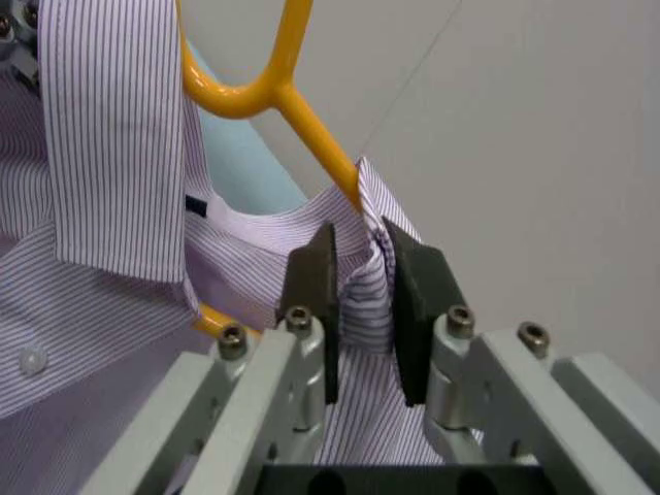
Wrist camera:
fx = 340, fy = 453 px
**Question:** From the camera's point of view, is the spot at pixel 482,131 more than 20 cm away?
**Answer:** Yes

